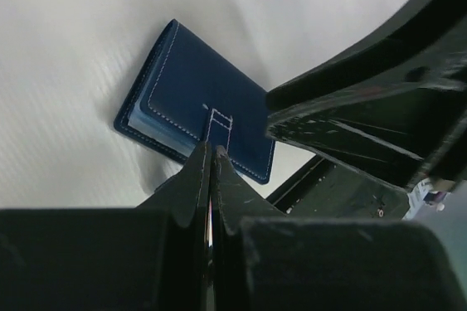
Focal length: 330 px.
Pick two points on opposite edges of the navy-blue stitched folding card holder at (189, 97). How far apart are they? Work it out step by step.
Real span ≈ 10.7 cm
Opposite edges: (139, 72), (274, 142)
Apparent span = √((274 − 139)² + (142 − 72)²) = 152 px
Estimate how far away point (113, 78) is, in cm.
20.0
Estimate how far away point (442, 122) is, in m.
0.15
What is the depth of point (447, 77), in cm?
13.3
